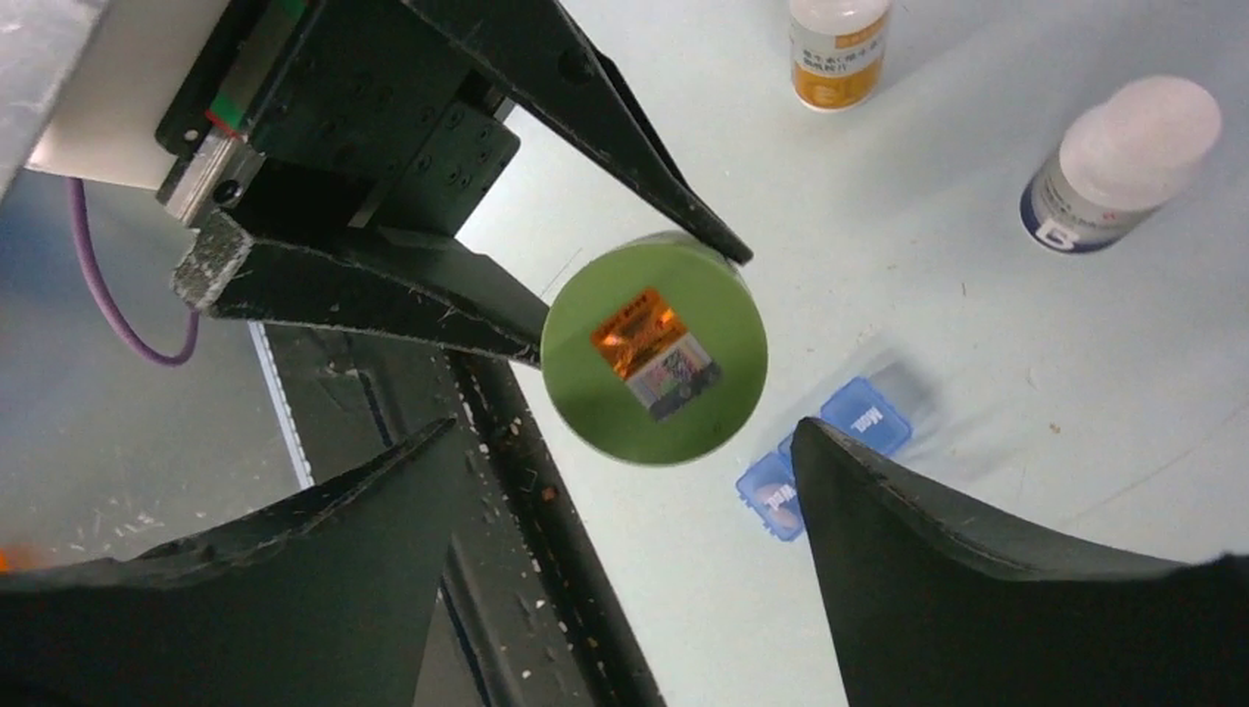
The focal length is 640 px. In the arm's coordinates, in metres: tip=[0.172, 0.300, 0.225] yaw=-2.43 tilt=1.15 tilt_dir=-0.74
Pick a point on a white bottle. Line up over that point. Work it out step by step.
White bottle: at (1126, 162)
Going straight down, the gripper lands at: (627, 428)
Gap right in the image ≈ 0.170 m
Gap up in the image ≈ 0.114 m
Image right, in the arm's axes = (cos(yaw), sin(yaw)) = (cos(-2.43), sin(-2.43)) = (-0.757, -0.653)
Image up, in the arm's axes = (-sin(yaw), cos(yaw)) = (0.653, -0.757)
Move = gap right × image right + gap up × image up = 0.170 × (-0.757, -0.653) + 0.114 × (0.653, -0.757) = (-0.054, -0.197) m
New position = tip + move = (0.172, 0.300) + (-0.054, -0.197) = (0.118, 0.103) m
Length of the move = √((-0.054)² + (-0.197)²) = 0.204 m
Lined up already (within 0.02 m)? 0.204 ≥ 0.02, so no
